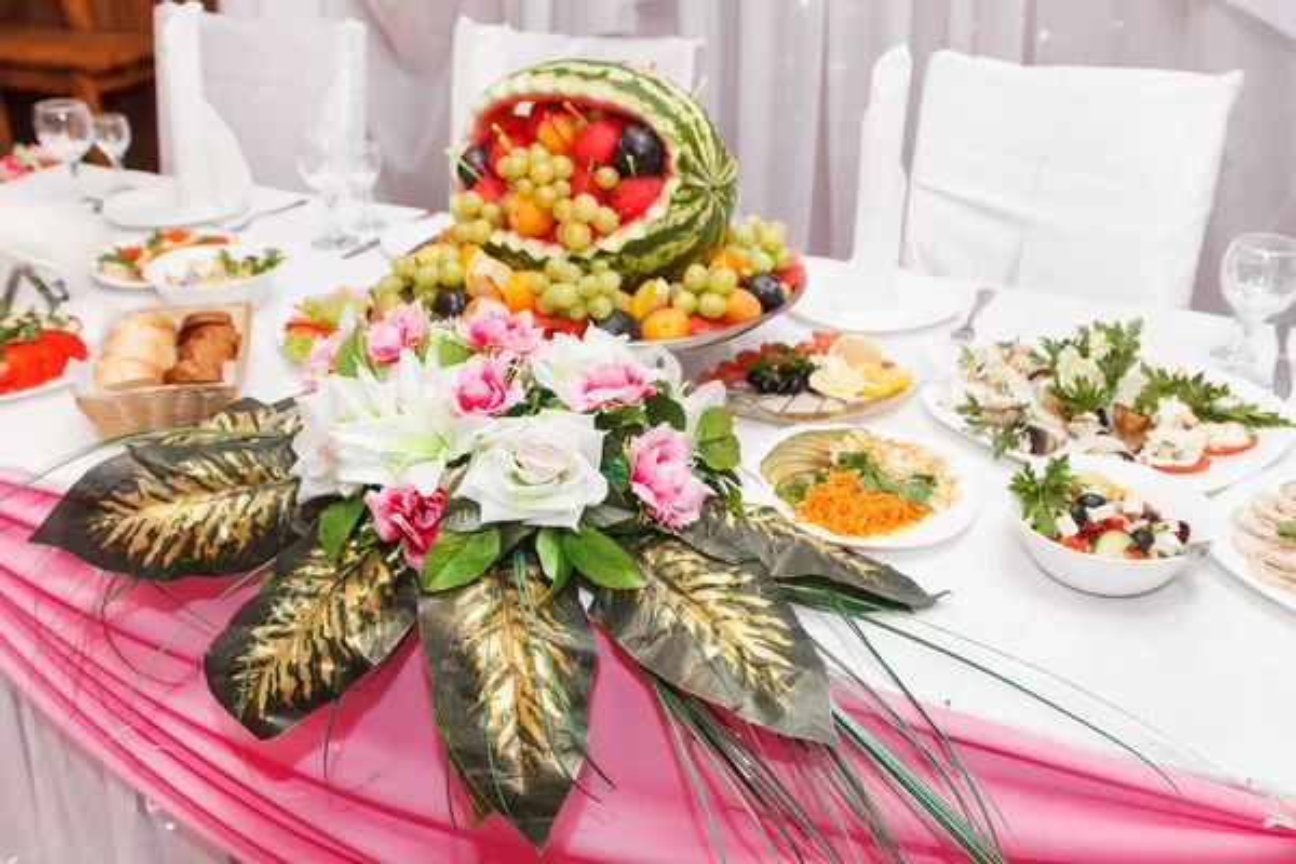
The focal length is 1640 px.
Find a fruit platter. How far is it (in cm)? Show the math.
Pixel: (599, 217)
Opposite edges: (456, 191), (798, 251)
Apparent span = √((798 − 456)² + (251 − 191)²) = 347 px
True span ≈ 36.7 cm
Depth = focal length × true span / apparent span = 1640 × 36.7 / 347 = 173.5 cm
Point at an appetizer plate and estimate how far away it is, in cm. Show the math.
Pixel: (906, 534)
Opposite edges: (748, 471), (979, 510)
Apparent span = √((979 − 748)² + (510 − 471)²) = 234 px
True span ≈ 21.7 cm
Depth = focal length × true span / apparent span = 1640 × 21.7 / 234 = 152.1 cm
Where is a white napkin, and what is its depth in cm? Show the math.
Pixel: (880, 189)
Opposite edges: (862, 309), (897, 46)
Apparent span = √((897 − 862)² + (309 − 46)²) = 265 px
True span ≈ 31.4 cm
Depth = focal length × true span / apparent span = 1640 × 31.4 / 265 = 194.3 cm
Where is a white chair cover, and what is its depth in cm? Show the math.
Pixel: (1068, 178)
Opposite edges: (912, 178), (1215, 173)
Apparent span = √((1215 − 912)² + (178 − 173)²) = 303 px
True span ≈ 42.1 cm
Depth = focal length × true span / apparent span = 1640 × 42.1 / 303 = 227.9 cm
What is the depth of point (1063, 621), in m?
1.421
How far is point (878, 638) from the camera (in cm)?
141.5
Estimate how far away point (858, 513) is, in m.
1.506
